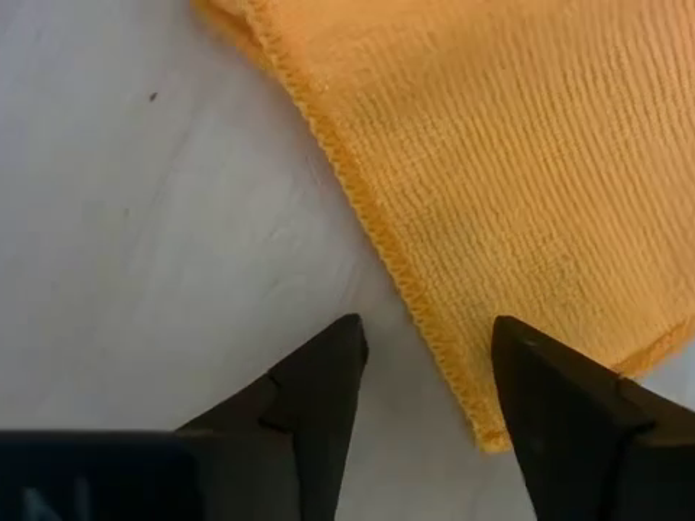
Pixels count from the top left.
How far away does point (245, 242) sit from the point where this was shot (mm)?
Point (245, 242) sits about 94 mm away.

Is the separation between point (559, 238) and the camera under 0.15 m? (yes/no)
Yes.

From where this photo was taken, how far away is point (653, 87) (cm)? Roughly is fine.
Maybe 10 cm.

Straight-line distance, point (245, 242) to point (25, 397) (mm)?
About 51 mm, straight-line.

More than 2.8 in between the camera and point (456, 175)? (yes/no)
Yes.

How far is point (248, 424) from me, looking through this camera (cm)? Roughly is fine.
6 cm, roughly.

